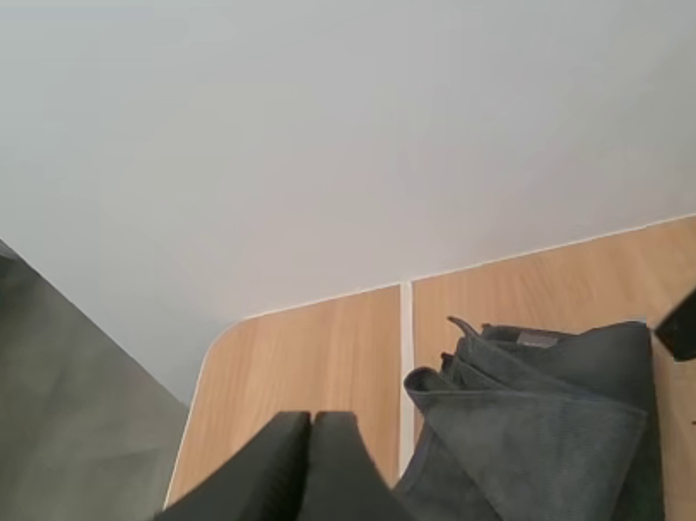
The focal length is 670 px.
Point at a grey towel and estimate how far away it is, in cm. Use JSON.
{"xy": [534, 472], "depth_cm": 43.2}
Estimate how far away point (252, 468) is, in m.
0.096
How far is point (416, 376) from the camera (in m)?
0.556
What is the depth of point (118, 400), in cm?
175.3
